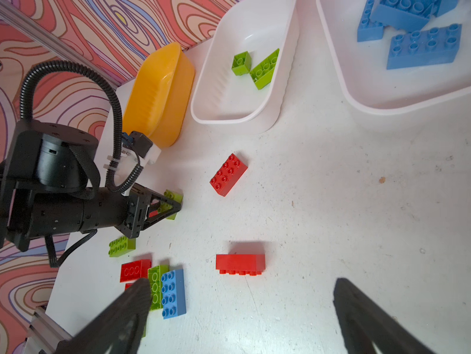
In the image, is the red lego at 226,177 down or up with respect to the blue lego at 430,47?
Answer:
Down
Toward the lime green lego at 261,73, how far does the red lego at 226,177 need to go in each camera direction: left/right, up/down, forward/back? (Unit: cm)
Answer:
6.2 centimeters right; 17.6 centimeters up; 2.7 centimeters forward
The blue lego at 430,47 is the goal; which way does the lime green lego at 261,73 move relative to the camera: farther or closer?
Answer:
Closer
